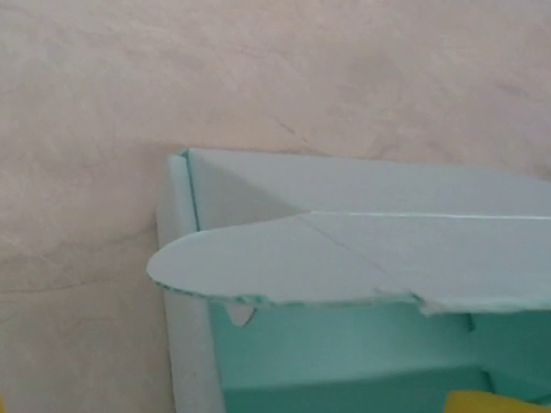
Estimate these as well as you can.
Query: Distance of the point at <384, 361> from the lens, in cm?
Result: 22.3
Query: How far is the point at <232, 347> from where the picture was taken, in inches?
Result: 7.9
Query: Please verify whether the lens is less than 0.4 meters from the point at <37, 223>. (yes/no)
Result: Yes
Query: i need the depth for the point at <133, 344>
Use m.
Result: 0.187
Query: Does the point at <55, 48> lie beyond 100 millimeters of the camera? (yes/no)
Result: Yes
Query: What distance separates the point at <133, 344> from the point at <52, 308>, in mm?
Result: 33
